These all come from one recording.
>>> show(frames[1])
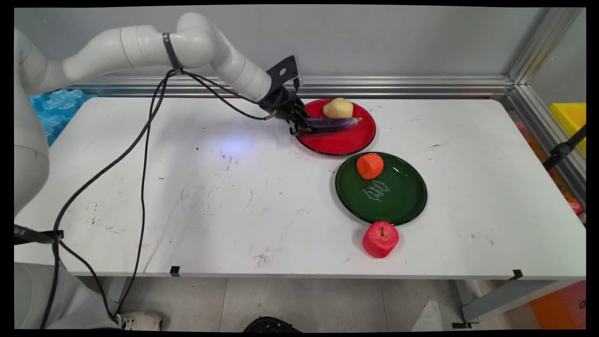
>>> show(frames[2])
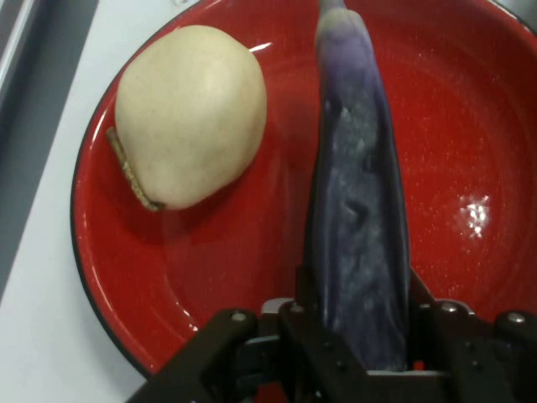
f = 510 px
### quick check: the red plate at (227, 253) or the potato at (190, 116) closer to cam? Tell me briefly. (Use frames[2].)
Pretty sure it's the potato.

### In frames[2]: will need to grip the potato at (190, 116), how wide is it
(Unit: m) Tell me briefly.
0.081 m

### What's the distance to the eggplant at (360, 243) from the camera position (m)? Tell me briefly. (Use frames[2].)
0.160 m or so.

